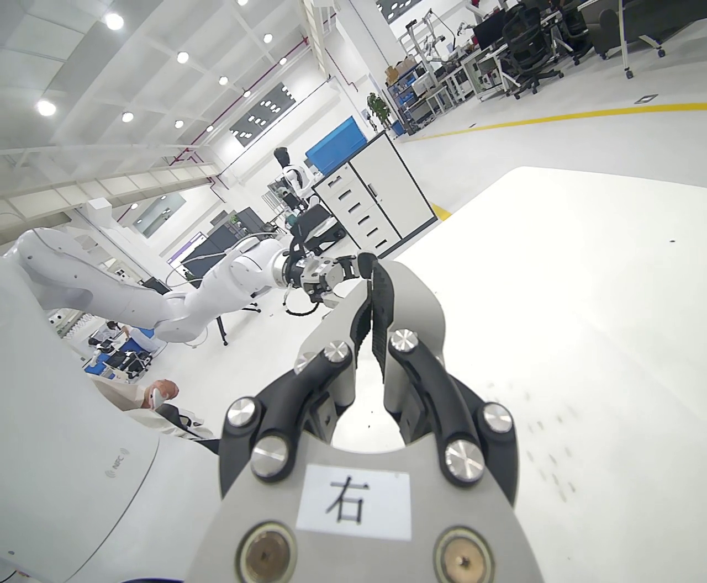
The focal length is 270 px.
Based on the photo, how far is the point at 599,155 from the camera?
162.9 cm

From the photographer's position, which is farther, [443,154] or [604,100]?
[443,154]

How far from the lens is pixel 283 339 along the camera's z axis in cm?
279.6

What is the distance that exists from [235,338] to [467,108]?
20.791 ft

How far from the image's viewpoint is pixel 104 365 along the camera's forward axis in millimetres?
4460

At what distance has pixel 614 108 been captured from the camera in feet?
6.195

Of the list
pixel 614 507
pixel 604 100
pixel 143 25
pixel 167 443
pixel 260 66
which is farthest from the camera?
pixel 260 66

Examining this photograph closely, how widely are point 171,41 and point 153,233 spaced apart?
4.386 m

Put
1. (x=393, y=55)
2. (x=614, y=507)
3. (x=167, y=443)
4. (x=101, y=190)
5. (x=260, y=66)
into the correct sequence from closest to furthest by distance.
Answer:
1. (x=614, y=507)
2. (x=167, y=443)
3. (x=101, y=190)
4. (x=393, y=55)
5. (x=260, y=66)

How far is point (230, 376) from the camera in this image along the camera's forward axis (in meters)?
2.925

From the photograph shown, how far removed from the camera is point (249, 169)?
664.1cm

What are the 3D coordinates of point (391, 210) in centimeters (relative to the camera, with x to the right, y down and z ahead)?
(32.7, -66.2, 254.5)

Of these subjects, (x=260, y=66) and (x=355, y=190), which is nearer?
(x=355, y=190)

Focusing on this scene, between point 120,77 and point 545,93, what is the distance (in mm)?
5917

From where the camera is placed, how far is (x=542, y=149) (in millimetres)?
2195

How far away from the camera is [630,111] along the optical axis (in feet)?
5.657

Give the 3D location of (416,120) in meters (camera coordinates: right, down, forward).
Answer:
(1.397, -3.824, 6.200)

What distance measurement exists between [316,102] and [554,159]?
20.638 feet

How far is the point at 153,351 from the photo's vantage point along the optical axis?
17.281 ft

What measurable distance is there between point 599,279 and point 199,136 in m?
8.308

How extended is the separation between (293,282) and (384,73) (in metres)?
6.822

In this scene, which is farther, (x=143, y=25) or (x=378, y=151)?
(x=143, y=25)

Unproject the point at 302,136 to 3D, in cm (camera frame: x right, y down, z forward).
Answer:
(-144.2, -368.6, 665.7)
